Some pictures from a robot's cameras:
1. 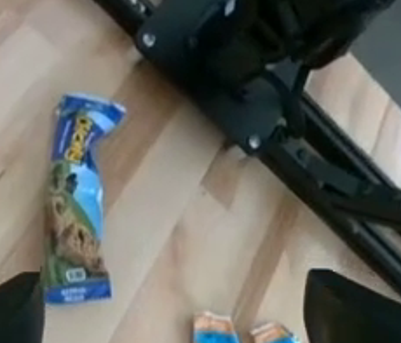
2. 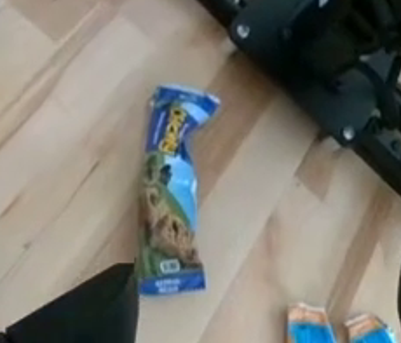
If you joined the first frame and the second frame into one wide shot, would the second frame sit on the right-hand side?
no
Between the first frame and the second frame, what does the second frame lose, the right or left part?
right
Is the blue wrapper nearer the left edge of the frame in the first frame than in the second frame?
yes
